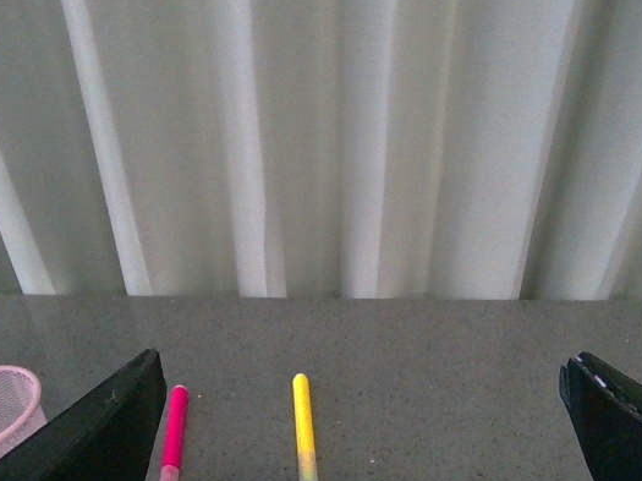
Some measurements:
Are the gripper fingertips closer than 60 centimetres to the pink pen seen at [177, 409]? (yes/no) Yes
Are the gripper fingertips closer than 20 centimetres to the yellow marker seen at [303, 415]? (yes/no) No
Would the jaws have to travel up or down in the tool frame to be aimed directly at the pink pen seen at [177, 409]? Down
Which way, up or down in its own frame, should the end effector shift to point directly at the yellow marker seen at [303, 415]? Down
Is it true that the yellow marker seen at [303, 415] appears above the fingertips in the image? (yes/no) No
